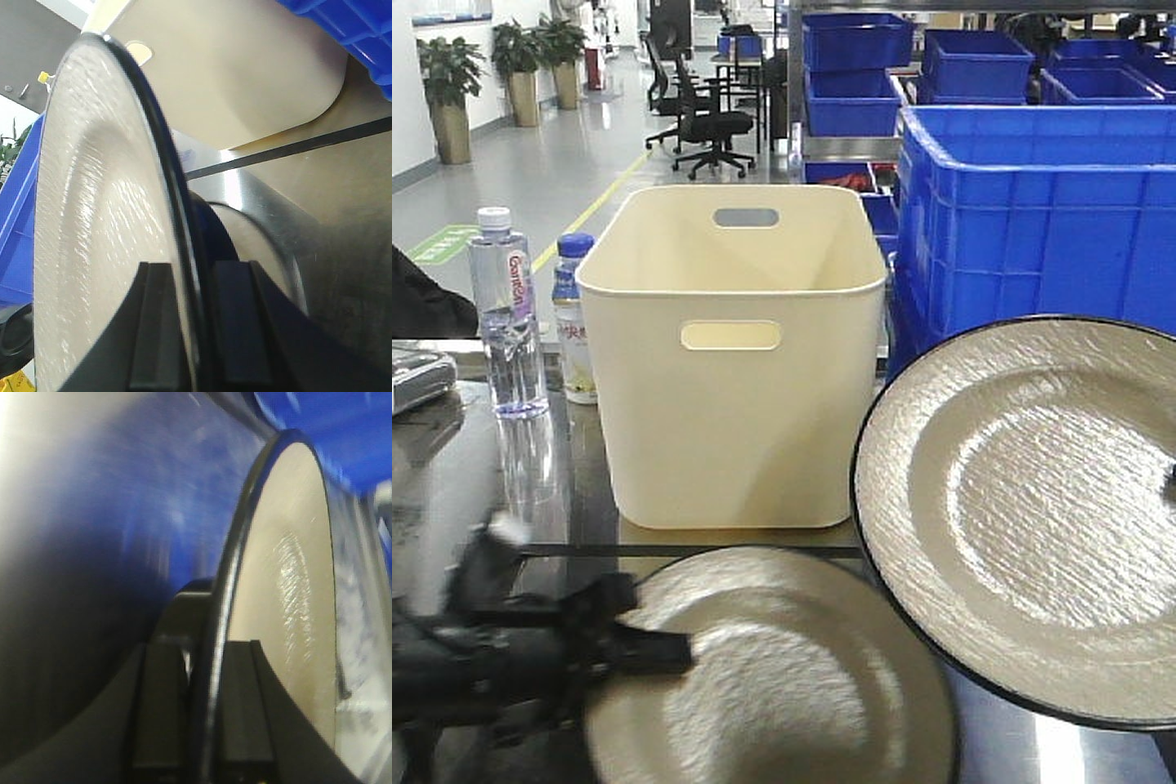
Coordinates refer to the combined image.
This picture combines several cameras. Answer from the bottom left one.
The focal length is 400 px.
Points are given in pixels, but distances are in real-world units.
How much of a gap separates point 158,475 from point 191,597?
104mm

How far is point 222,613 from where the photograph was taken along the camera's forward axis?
0.333 feet

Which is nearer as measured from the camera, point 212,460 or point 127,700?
point 127,700

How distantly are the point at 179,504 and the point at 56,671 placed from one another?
0.124 meters

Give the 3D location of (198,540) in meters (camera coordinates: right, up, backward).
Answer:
(0.001, 0.030, -0.246)

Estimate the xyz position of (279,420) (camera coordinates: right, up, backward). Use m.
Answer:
(0.081, 0.165, -0.388)

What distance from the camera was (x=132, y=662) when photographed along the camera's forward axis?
10.1 centimetres

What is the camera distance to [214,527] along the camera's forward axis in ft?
0.871

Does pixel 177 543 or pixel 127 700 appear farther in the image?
pixel 177 543

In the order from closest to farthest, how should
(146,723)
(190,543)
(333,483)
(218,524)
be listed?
(146,723) < (190,543) < (218,524) < (333,483)

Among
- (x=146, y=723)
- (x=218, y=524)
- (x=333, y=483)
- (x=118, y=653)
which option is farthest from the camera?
(x=333, y=483)

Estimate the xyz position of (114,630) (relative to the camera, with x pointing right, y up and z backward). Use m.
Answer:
(-0.036, -0.019, -0.177)

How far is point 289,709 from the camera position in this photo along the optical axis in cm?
8.5

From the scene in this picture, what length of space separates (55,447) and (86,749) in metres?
0.138

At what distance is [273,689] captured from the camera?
91 mm

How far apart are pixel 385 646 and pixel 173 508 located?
59.2 centimetres

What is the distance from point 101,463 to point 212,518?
3.79 inches

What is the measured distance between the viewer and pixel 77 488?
0.570 ft

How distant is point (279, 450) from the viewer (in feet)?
0.460

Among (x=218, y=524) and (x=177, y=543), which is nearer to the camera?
(x=177, y=543)

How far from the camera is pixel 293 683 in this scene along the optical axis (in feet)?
0.730

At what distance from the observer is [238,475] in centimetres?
31.1
